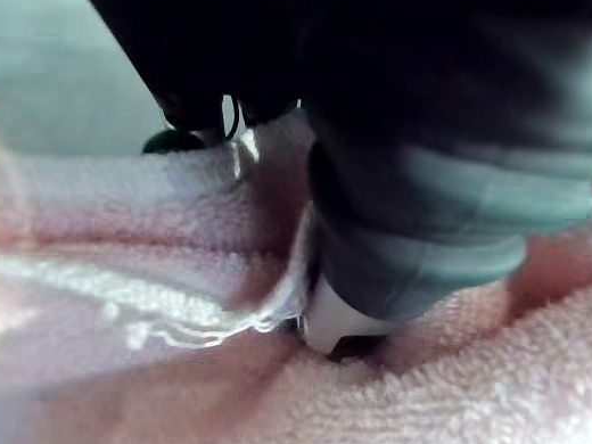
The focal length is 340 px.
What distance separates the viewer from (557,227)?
57 mm

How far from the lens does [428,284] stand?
6.3 cm

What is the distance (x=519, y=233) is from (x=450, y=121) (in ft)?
0.084

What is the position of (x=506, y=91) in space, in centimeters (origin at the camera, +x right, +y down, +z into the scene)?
(2.8, -1.7, 4.5)

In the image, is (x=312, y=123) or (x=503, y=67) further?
(x=312, y=123)

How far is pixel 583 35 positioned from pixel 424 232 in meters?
0.032

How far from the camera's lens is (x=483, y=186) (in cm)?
5.1

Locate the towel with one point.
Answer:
[404,443]

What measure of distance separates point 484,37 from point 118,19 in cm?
8.6

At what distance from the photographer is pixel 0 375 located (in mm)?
112

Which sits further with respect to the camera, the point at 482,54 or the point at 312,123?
the point at 312,123

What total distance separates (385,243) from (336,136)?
0.068 feet

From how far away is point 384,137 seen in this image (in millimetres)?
53

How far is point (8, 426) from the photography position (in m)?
0.110

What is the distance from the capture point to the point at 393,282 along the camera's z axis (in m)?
0.064

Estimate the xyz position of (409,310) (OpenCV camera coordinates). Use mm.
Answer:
(23, 18, 68)

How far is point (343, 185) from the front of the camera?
0.063 metres
